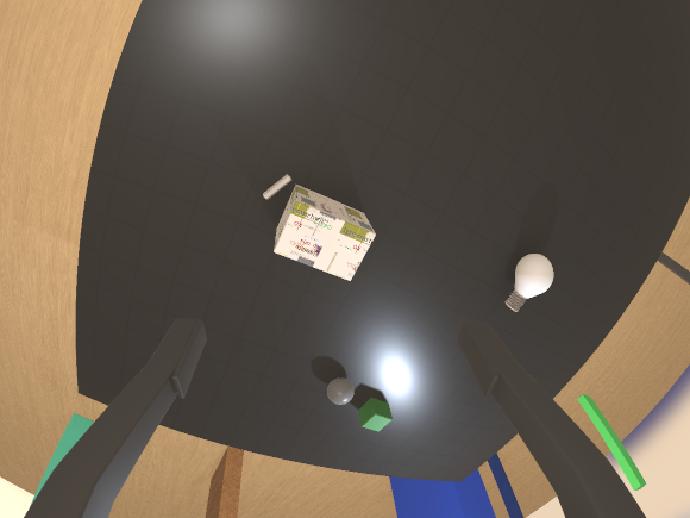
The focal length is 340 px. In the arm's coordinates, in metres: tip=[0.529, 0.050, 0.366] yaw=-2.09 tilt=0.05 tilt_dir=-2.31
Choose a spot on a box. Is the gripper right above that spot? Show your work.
Box: at (322, 233)
Going straight down, the gripper lands at: (309, 175)
Error right in the image ≈ 0.011 m
Error up in the image ≈ -0.043 m
Image right, in the arm's axes = (cos(yaw), sin(yaw)) = (cos(-2.09), sin(-2.09)) = (-0.496, -0.868)
Image up, in the arm's axes = (-sin(yaw), cos(yaw)) = (0.868, -0.496)
Move = error right × image right + error up × image up = 0.011 × (-0.496, -0.868) + (-0.043) × (0.868, -0.496) = (-0.043, 0.012) m
Goal = tip + move = (0.529, 0.050) + (-0.043, 0.012) = (0.486, 0.062) m
Distance to move = √((-0.043)² + 0.012²) = 0.045 m
Lined up (within 0.02 m)? 0.045 ≥ 0.02, so no
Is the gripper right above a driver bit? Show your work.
Driver bit: at (277, 187)
Going straight down, the gripper lands at: (309, 175)
Error right in the image ≈ -0.036 m
Error up in the image ≈ -0.011 m
Image right, in the arm's axes = (cos(yaw), sin(yaw)) = (cos(-2.09), sin(-2.09)) = (-0.496, -0.868)
Image up, in the arm's axes = (-sin(yaw), cos(yaw)) = (0.868, -0.496)
Move = error right × image right + error up × image up = -0.036 × (-0.496, -0.868) + (-0.011) × (0.868, -0.496) = (0.008, 0.037) m
Goal = tip + move = (0.529, 0.050) + (0.008, 0.037) = (0.537, 0.087) m
Distance to move = √(0.008² + 0.037²) = 0.038 m
Lined up (within 0.02 m)? 0.038 ≥ 0.02, so no
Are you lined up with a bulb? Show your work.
Bulb: at (531, 279)
Going straight down, the gripper lands at: (309, 175)
Error right in the image ≈ 0.300 m
Error up in the image ≈ -0.110 m
Image right, in the arm's axes = (cos(yaw), sin(yaw)) = (cos(-2.09), sin(-2.09)) = (-0.496, -0.868)
Image up, in the arm's axes = (-sin(yaw), cos(yaw)) = (0.868, -0.496)
Move = error right × image right + error up × image up = 0.300 × (-0.496, -0.868) + (-0.110) × (0.868, -0.496) = (-0.244, -0.206) m
Goal = tip + move = (0.529, 0.050) + (-0.244, -0.206) = (0.285, -0.156) m
Distance to move = √((-0.244)² + (-0.206)²) = 0.319 m
Lined up (within 0.02 m)? 0.319 ≥ 0.02, so no
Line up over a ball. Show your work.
Ball: at (340, 391)
Going straight down, the gripper lands at: (309, 175)
Error right in the image ≈ 0.048 m
Error up in the image ≈ -0.308 m
Image right, in the arm's axes = (cos(yaw), sin(yaw)) = (cos(-2.09), sin(-2.09)) = (-0.496, -0.868)
Image up, in the arm's axes = (-sin(yaw), cos(yaw)) = (0.868, -0.496)
Move = error right × image right + error up × image up = 0.048 × (-0.496, -0.868) + (-0.308) × (0.868, -0.496) = (-0.291, 0.111) m
Goal = tip + move = (0.529, 0.050) + (-0.291, 0.111) = (0.238, 0.161) m
Distance to move = √((-0.291)² + 0.111²) = 0.311 m
Lined up before the move (within 0.02 m)? 0.311 ≥ 0.02, so no
